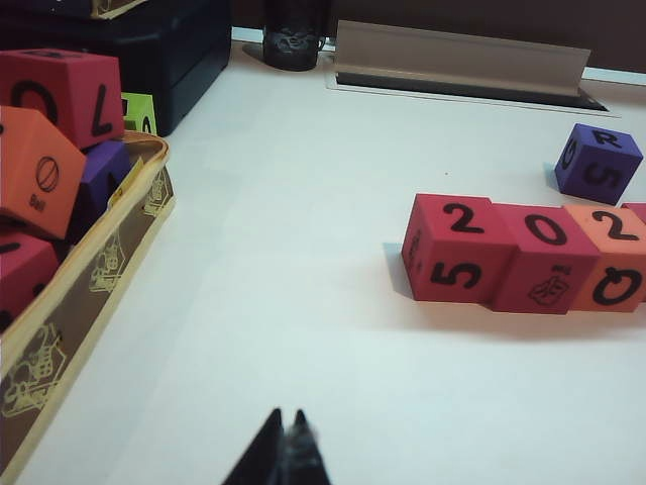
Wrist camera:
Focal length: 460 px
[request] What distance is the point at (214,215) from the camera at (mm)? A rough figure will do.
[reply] Looks like 341 mm.
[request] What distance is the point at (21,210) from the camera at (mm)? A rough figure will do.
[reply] Looks like 217 mm.
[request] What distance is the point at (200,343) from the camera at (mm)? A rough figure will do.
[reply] Looks like 250 mm.
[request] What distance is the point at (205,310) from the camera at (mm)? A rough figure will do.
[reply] Looks like 269 mm.
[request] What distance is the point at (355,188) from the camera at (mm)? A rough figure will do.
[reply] Looks like 394 mm.
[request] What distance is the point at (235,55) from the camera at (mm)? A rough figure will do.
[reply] Looks like 630 mm.
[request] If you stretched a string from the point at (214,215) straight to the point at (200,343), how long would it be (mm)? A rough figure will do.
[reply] I get 119 mm.
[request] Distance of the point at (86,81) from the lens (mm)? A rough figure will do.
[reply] 276 mm.
